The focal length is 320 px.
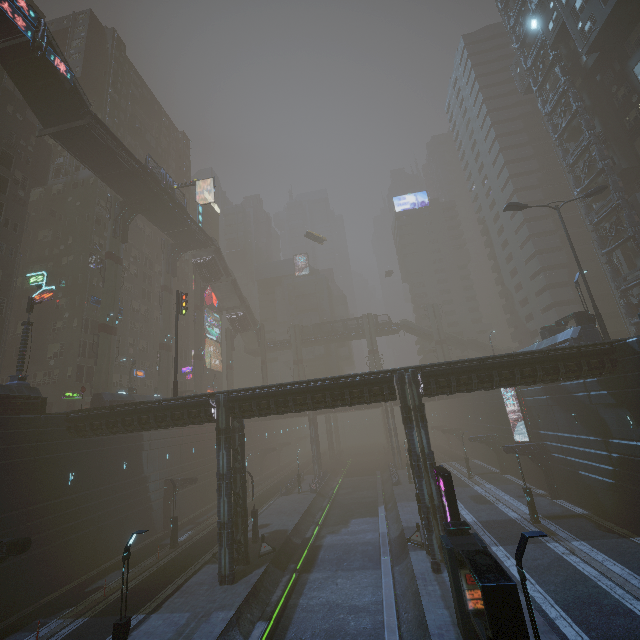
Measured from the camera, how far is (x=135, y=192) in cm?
3912

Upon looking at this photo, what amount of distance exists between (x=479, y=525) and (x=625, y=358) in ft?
53.6

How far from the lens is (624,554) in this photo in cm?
1869

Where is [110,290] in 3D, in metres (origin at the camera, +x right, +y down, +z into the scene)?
(-24.49, -3.45, 37.41)

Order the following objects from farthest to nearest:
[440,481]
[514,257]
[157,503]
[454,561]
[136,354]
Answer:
1. [514,257]
2. [136,354]
3. [157,503]
4. [440,481]
5. [454,561]

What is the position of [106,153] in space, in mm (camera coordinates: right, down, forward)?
(-22267, -17365, 33375)

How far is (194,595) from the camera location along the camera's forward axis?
19.7 m

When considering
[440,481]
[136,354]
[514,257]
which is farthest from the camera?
[514,257]

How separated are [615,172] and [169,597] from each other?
53.2 m

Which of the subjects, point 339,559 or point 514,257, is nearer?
point 339,559

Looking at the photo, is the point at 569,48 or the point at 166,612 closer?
the point at 166,612

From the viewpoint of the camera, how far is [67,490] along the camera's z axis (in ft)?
80.2

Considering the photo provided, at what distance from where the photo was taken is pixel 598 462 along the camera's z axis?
76.8 ft

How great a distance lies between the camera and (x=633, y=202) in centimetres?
3167

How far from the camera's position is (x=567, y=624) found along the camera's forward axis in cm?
1366

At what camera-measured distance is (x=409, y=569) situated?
20.7 meters

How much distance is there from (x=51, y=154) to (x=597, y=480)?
66233 millimetres

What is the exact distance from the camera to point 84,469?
85.7 feet

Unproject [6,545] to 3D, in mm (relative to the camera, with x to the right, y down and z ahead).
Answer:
(-17267, 12420, 17625)

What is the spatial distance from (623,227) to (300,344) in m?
54.2

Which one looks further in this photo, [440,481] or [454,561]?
[440,481]

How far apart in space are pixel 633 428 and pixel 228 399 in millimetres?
26417

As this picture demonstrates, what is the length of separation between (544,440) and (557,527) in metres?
9.01
